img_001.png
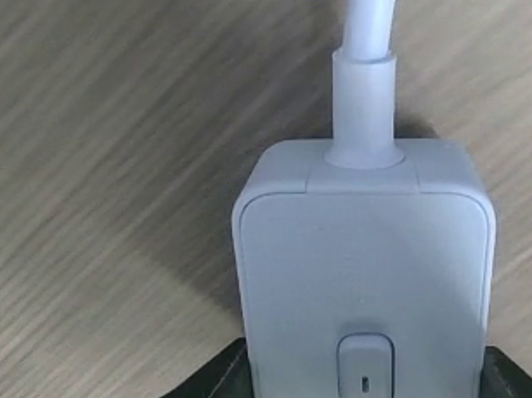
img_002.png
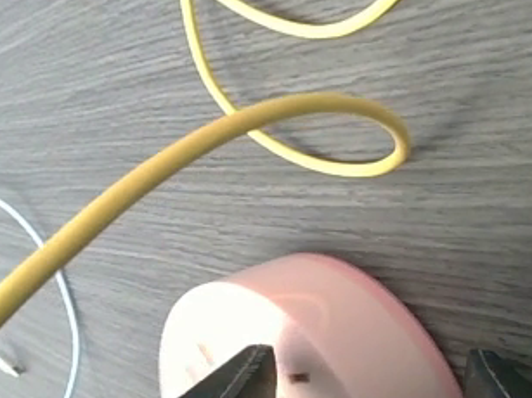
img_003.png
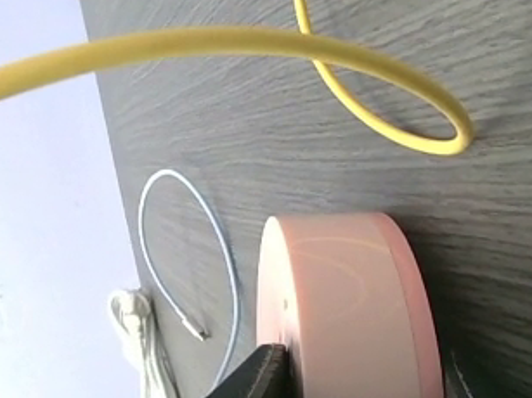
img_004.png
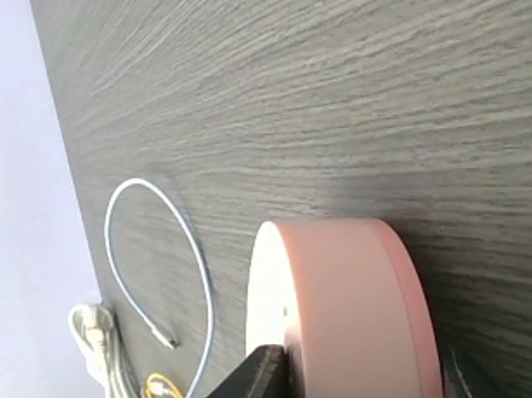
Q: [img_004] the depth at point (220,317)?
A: 0.359 metres
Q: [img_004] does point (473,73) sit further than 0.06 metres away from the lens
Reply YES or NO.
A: YES
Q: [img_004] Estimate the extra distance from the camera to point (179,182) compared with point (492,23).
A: 0.256 metres
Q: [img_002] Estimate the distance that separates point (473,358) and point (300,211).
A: 0.071 metres
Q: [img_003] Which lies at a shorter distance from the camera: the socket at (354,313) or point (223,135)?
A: the socket at (354,313)
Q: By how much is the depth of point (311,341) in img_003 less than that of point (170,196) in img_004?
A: 0.277 metres
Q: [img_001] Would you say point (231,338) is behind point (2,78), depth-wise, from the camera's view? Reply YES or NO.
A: YES
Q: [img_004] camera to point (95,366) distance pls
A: 0.795 metres
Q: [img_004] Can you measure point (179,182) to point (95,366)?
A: 0.483 metres
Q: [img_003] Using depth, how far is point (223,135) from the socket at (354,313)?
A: 0.209 metres
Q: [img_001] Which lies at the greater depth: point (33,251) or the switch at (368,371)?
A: point (33,251)
